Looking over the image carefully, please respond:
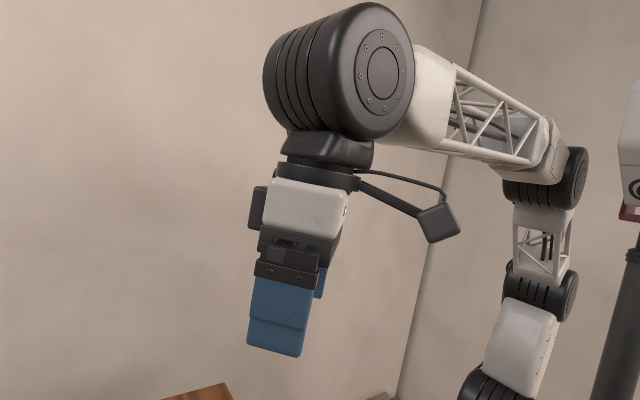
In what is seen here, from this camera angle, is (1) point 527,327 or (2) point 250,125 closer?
(1) point 527,327

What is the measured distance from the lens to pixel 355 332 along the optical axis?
176.0 centimetres

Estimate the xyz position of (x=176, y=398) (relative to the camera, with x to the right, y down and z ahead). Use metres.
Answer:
(-0.357, 0.494, 0.755)

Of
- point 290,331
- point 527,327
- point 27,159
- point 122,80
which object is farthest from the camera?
point 122,80

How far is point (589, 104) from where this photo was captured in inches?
58.08

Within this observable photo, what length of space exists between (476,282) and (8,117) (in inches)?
83.93

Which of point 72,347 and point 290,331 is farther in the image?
point 72,347

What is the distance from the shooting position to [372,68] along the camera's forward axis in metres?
0.201

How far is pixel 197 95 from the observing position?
1.041m

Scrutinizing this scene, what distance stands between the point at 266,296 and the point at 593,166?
1.834 metres

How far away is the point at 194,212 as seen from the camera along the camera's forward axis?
110.3 centimetres

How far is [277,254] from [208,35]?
1080mm

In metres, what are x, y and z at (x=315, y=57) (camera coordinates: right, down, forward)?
(-0.003, -0.091, 0.195)

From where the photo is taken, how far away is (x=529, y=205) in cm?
68.2

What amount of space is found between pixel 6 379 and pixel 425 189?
197.6 cm

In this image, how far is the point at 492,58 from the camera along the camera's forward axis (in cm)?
186.4

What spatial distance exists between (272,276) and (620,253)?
1.783 metres

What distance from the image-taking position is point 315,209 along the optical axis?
205 millimetres

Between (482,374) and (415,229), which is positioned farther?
(415,229)

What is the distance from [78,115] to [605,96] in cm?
212.7

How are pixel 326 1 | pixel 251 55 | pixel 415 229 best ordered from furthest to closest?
1. pixel 415 229
2. pixel 326 1
3. pixel 251 55

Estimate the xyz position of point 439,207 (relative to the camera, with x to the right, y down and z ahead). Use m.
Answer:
(0.084, 0.005, 0.213)

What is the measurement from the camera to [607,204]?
138.8 centimetres
